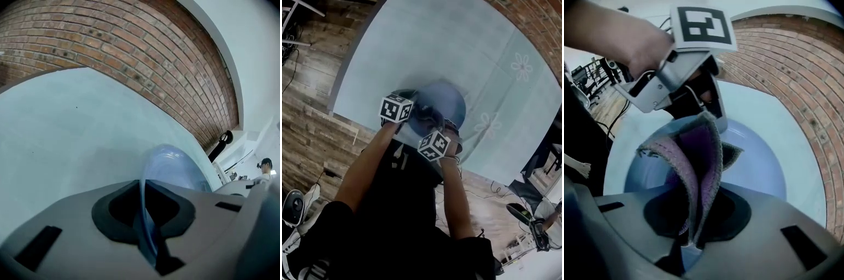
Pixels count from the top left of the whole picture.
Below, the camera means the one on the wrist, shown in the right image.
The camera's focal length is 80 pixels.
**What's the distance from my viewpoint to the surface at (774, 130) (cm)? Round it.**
24 centimeters

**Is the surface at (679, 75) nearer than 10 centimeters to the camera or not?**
Yes

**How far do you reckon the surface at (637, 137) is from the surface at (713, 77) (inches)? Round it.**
7 inches

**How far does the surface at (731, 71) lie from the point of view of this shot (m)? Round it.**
0.91 meters

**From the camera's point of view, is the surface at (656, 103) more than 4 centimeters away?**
Yes

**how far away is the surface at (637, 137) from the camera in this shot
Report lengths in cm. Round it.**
14 centimeters

